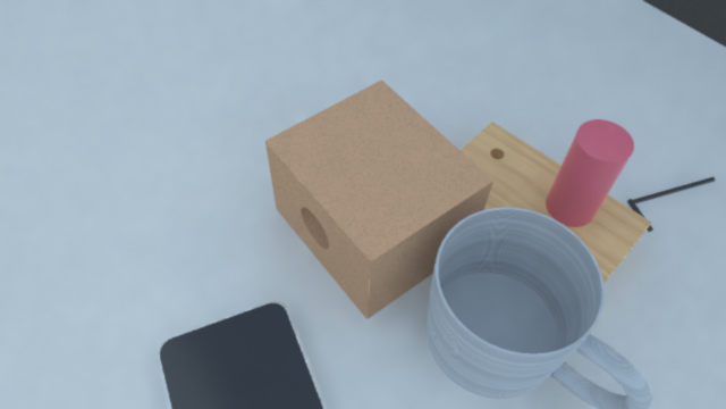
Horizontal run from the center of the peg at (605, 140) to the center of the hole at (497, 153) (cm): 5
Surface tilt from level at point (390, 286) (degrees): 90
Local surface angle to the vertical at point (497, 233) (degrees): 2
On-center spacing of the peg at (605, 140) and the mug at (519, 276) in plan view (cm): 9
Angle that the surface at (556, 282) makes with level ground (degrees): 87
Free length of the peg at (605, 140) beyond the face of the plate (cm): 6
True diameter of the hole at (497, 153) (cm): 1
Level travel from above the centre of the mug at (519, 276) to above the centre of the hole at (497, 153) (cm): 11
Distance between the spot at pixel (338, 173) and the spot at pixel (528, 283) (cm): 12
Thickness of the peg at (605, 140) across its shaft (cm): 3
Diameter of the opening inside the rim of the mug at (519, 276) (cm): 7
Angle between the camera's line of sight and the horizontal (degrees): 55
